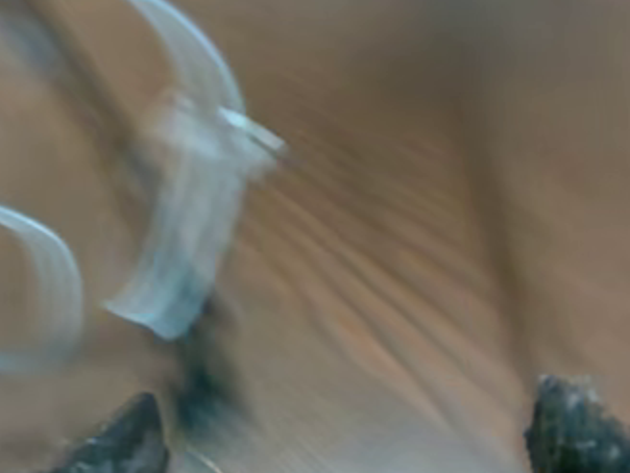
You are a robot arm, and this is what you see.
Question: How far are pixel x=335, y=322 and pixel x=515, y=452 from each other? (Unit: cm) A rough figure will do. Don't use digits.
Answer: Eleven centimetres

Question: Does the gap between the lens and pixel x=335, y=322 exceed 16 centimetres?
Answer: Yep

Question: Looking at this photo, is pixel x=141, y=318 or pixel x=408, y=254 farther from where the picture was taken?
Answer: Pixel x=141, y=318

